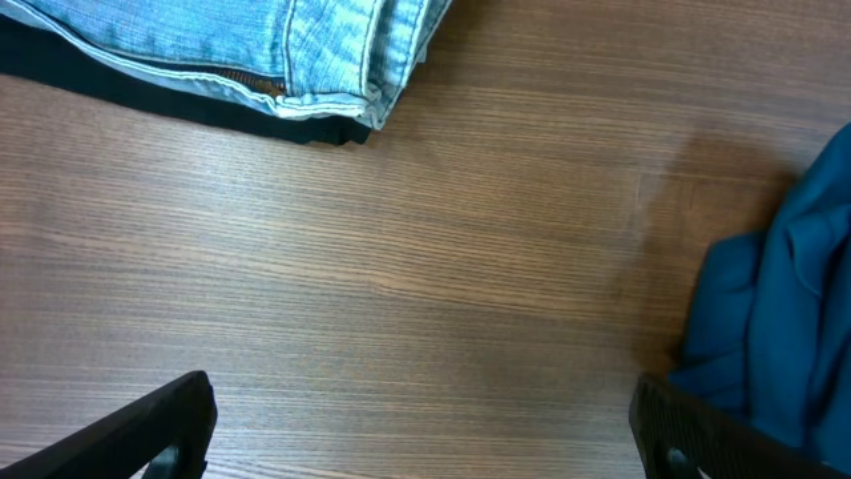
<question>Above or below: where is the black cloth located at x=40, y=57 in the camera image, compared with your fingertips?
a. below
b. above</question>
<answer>b.</answer>
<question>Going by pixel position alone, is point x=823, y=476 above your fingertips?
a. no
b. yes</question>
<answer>a.</answer>
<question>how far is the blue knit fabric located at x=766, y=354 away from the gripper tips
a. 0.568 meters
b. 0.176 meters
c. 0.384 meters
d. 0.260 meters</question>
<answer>d.</answer>
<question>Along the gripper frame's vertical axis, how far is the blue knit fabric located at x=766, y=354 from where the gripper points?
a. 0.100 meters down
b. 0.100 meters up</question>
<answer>a.</answer>
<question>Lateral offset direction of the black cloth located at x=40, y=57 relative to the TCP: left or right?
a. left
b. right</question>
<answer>a.</answer>
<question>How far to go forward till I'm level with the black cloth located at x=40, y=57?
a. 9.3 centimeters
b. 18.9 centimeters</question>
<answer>b.</answer>
